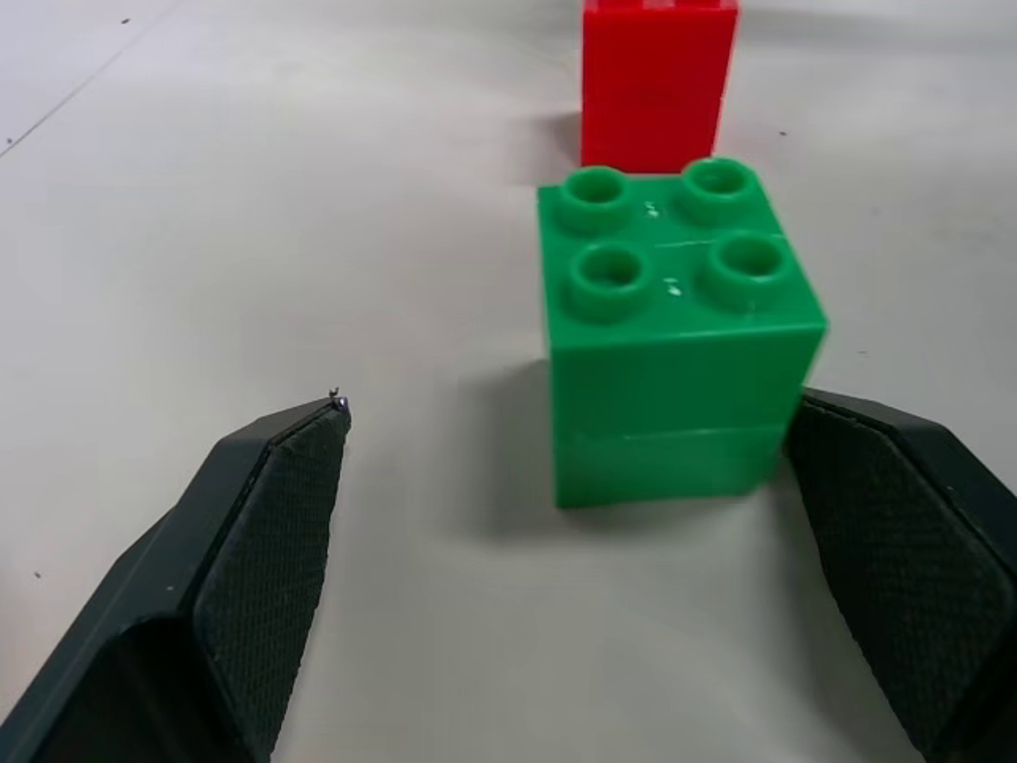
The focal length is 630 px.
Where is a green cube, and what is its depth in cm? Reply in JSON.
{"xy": [687, 325], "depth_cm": 7.4}
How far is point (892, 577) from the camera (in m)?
0.07
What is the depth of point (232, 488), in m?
0.07
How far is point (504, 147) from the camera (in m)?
0.17
